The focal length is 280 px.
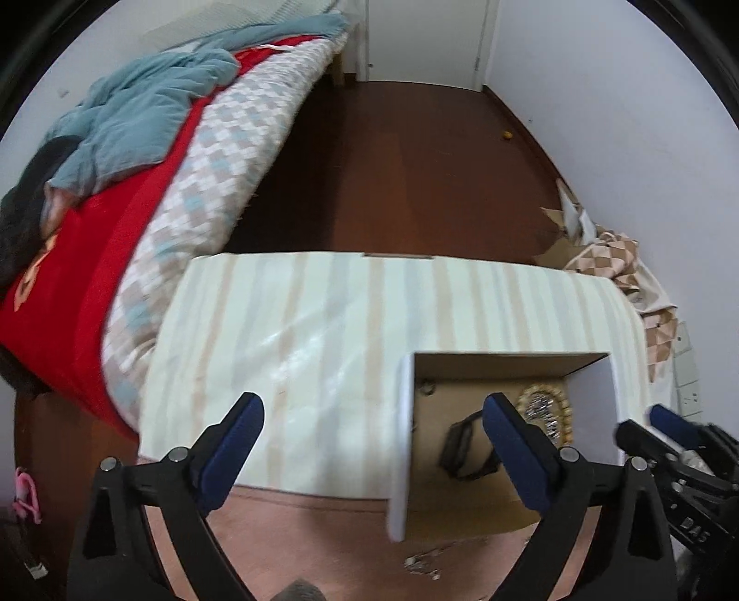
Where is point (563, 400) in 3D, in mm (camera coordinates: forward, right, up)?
(214, 181, -82)

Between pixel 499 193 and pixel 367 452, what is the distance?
1118 mm

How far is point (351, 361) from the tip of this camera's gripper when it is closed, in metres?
0.111

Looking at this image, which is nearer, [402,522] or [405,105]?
[402,522]

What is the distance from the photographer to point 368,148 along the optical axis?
109.7 cm

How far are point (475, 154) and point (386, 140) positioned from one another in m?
0.416

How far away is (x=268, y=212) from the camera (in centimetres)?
91.4

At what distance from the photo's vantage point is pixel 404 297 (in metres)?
0.267

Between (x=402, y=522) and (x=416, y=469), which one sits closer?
(x=402, y=522)

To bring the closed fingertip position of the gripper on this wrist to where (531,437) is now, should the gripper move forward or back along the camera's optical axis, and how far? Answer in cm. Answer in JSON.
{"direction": "back", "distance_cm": 5.7}

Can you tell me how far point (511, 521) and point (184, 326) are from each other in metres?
0.340

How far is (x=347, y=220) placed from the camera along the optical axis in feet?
2.944

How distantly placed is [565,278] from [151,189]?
0.570 m

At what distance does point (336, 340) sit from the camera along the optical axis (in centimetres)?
24.8

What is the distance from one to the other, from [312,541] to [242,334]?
0.647 ft

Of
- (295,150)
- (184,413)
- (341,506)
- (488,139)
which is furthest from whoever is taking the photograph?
(488,139)

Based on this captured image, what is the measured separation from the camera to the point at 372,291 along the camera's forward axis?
0.269 m

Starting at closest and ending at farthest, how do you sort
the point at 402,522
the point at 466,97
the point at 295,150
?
the point at 402,522
the point at 295,150
the point at 466,97

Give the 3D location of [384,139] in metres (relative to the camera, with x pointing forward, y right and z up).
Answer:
(1.135, 0.056, 0.810)

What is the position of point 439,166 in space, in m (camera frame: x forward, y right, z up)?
(1.048, 0.281, 0.617)

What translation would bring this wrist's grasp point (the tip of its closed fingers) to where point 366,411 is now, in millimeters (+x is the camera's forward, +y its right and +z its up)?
(92, -5, -45)

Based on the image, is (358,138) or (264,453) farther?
(358,138)

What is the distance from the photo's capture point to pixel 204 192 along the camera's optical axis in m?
0.329

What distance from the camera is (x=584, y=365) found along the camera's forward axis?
0.196 metres

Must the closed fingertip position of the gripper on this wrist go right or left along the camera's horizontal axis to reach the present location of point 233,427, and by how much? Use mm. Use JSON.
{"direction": "left", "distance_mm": 46}

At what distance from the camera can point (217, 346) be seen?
0.242m

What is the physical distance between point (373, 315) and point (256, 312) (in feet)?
0.371
